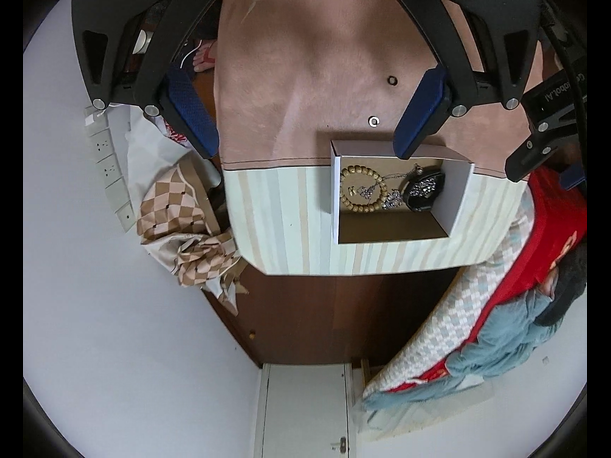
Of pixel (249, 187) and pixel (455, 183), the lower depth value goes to pixel (455, 183).
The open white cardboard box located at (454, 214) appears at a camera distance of 250 mm.
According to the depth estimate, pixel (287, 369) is 1845 mm from the camera.
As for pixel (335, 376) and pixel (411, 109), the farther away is pixel (335, 376).
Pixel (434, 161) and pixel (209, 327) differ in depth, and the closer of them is pixel (434, 161).
